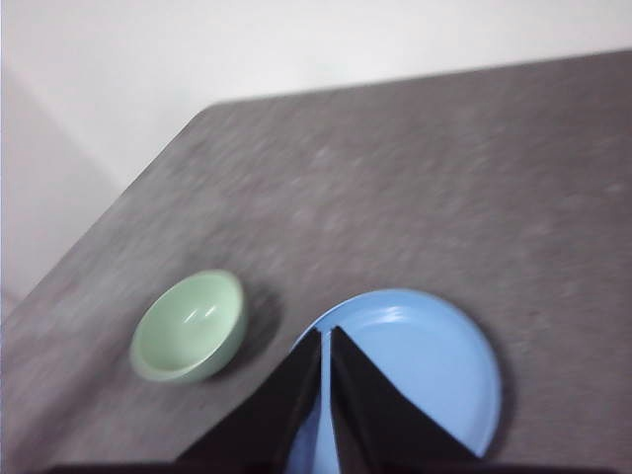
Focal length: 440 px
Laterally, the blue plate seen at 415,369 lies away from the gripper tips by 8.3 cm right.
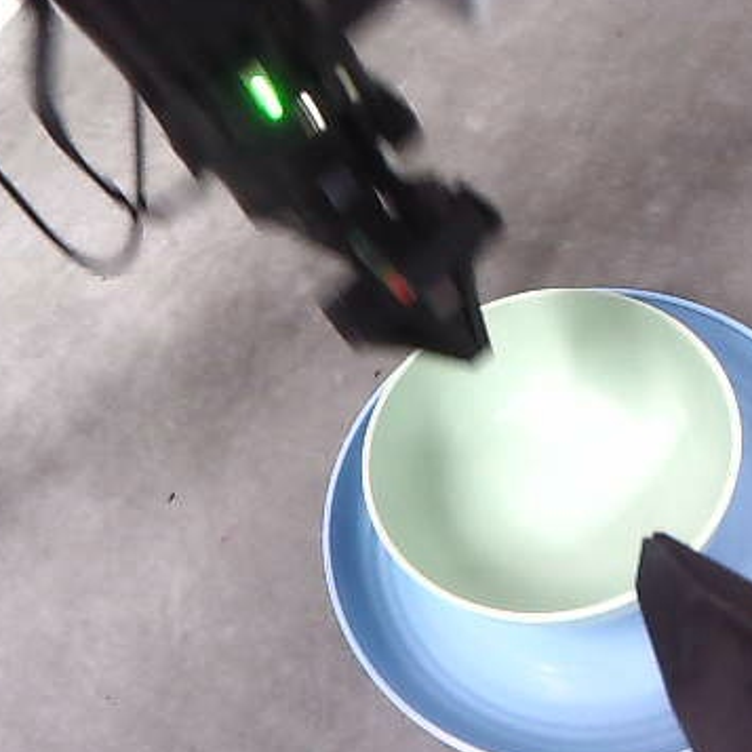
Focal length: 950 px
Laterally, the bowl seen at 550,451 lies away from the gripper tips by 11.0 cm right.
